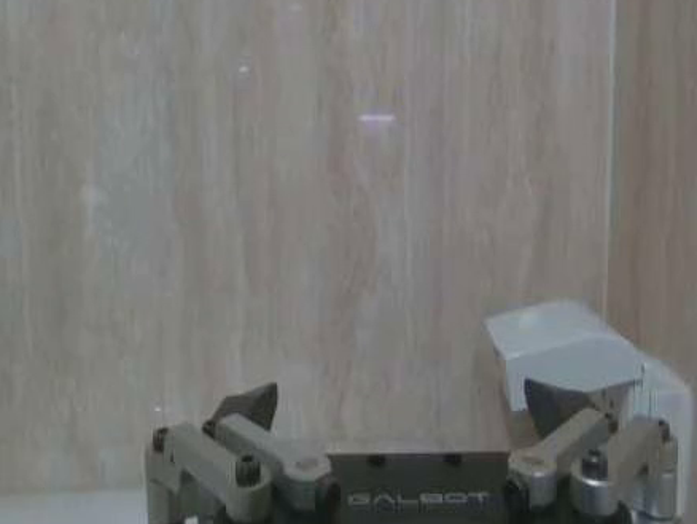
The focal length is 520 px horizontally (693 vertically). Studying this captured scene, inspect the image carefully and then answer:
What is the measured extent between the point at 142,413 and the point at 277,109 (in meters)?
0.274

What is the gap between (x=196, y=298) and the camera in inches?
20.87

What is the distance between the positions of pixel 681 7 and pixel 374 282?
0.316 m

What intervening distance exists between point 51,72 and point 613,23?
53.8 centimetres

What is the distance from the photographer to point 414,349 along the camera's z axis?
52.4cm

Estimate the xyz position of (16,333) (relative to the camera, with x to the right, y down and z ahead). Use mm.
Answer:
(-334, 54, 543)

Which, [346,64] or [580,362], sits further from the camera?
[346,64]

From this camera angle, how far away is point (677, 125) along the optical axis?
377mm

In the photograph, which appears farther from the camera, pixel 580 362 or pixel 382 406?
pixel 382 406

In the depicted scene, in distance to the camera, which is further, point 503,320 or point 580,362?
point 503,320

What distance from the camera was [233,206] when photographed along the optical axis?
0.515 m

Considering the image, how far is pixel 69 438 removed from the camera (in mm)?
556

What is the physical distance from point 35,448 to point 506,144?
1.761ft

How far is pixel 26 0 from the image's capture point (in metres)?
0.494

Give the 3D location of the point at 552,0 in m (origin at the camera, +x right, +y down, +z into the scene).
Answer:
(0.197, -0.188, 0.475)

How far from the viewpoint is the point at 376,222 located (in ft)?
1.674

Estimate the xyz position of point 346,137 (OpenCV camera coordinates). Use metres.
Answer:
(-0.001, -0.091, 0.501)

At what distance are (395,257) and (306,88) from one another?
151 mm

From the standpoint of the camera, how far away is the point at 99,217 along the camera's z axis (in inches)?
20.58

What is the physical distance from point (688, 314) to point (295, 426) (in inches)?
14.52

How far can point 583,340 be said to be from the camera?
372mm
